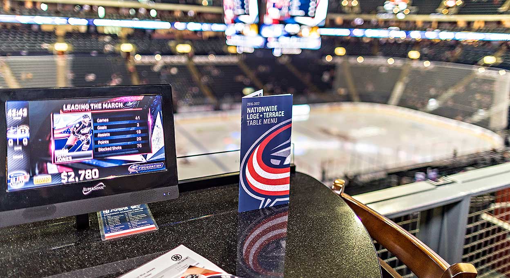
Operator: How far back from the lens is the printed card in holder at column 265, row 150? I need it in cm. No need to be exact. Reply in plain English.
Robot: In this image, the depth of the printed card in holder at column 265, row 150 is roughly 108 centimetres.
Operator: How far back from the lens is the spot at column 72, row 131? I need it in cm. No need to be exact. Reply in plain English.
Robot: In this image, the depth of the spot at column 72, row 131 is roughly 96 centimetres.
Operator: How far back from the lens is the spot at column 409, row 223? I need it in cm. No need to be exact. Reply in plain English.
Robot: In this image, the depth of the spot at column 409, row 223 is roughly 149 centimetres.
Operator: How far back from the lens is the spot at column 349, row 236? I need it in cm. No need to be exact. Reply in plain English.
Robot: In this image, the depth of the spot at column 349, row 236 is roughly 98 centimetres.
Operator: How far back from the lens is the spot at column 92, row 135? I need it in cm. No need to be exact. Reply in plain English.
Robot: In this image, the depth of the spot at column 92, row 135 is roughly 97 centimetres.
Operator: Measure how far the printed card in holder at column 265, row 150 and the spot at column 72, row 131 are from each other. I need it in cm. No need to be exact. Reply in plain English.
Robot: The printed card in holder at column 265, row 150 and the spot at column 72, row 131 are 37 centimetres apart.
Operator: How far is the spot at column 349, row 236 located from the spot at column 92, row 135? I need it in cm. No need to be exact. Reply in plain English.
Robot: The distance of the spot at column 349, row 236 from the spot at column 92, row 135 is about 50 centimetres.
